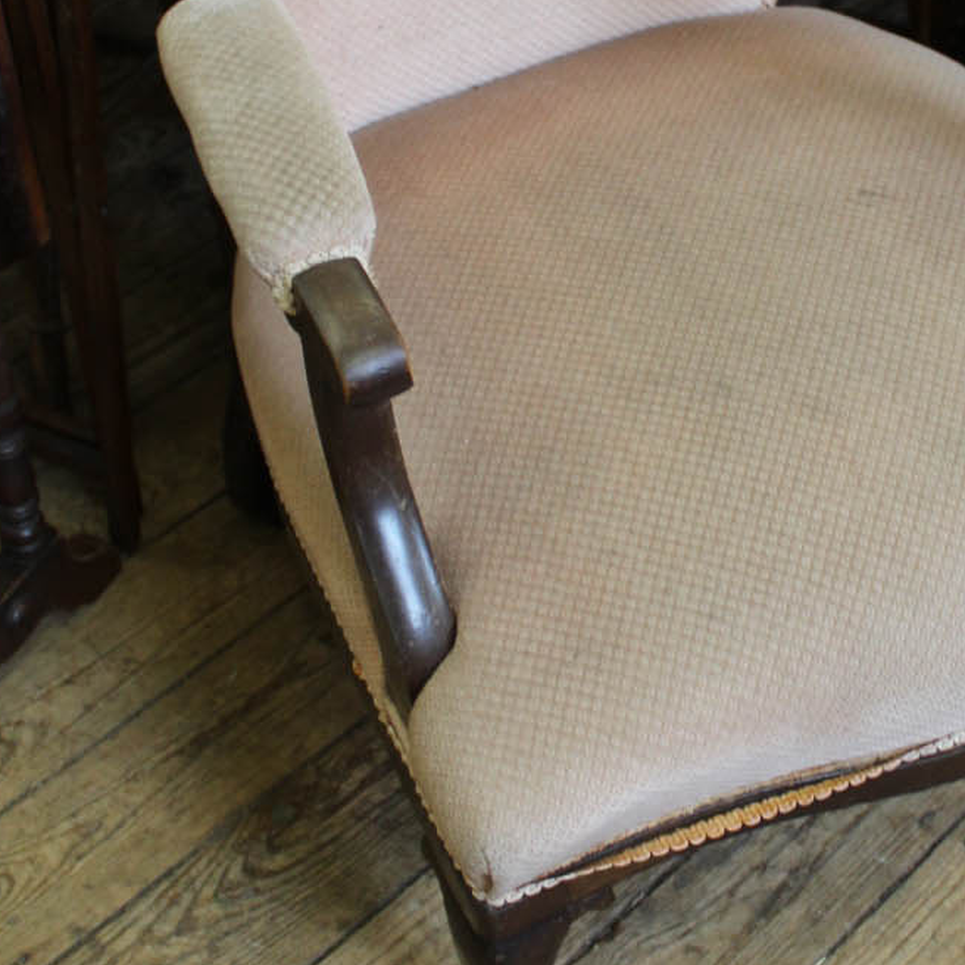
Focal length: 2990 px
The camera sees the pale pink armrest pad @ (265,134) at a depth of 1.76 m.
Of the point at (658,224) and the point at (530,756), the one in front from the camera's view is the point at (530,756).
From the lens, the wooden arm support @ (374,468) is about 1.76 m away.
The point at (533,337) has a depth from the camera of 1.92 m.
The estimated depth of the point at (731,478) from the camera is 1.83 m.
